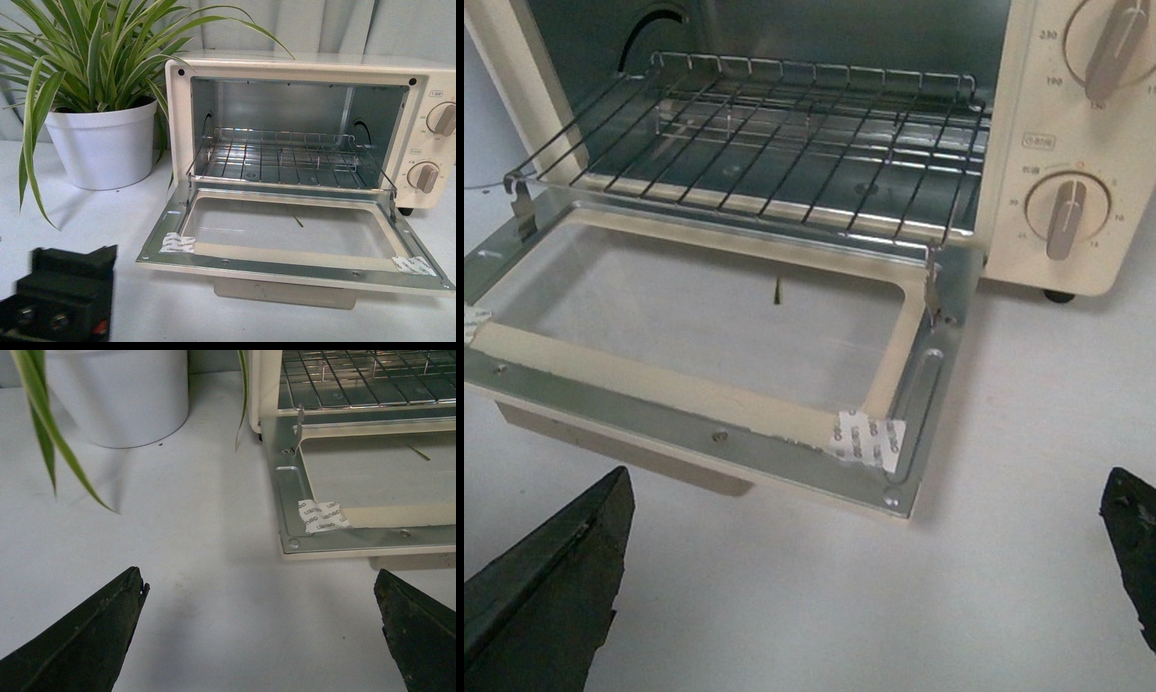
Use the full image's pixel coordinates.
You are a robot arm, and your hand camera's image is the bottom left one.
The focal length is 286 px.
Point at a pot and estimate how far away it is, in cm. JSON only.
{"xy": [120, 393], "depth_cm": 27.3}
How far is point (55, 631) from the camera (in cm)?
6.8
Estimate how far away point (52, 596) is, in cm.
21.6
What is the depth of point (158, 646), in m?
0.186
